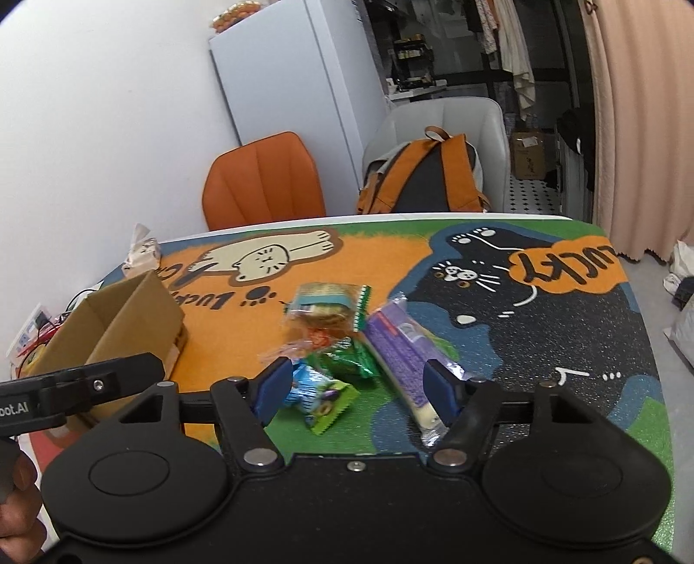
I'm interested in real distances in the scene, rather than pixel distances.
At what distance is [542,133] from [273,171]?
2.36m

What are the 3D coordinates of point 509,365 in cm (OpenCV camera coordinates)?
(12.3, 6.4, 23.5)

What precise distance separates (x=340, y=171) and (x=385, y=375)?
3.442 ft

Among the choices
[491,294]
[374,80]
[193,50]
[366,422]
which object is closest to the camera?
[366,422]

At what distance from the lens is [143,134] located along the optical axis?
86.3cm

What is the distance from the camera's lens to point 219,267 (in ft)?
1.80

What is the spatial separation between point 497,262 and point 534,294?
7.0 centimetres

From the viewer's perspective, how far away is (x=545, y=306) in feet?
0.90

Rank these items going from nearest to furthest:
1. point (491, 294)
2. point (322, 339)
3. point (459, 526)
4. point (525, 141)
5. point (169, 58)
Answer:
1. point (459, 526)
2. point (322, 339)
3. point (491, 294)
4. point (169, 58)
5. point (525, 141)

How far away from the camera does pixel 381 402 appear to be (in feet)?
0.79

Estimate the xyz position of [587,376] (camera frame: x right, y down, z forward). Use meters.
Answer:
(0.181, 0.071, 0.199)

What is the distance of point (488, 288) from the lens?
0.32 metres

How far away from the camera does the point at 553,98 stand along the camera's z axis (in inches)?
87.36

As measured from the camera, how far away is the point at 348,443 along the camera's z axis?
21.6cm

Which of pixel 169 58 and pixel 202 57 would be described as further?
pixel 202 57

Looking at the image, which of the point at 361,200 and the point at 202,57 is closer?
the point at 361,200

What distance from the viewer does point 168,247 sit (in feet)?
2.55

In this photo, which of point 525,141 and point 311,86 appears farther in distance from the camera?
point 525,141

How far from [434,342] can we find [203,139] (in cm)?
125.3

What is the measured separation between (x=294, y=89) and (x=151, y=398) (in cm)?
123.0

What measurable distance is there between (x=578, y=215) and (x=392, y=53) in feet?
7.37

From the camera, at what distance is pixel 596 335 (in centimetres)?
22.5

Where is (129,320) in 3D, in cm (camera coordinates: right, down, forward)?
(-22.8, 3.5, 26.8)
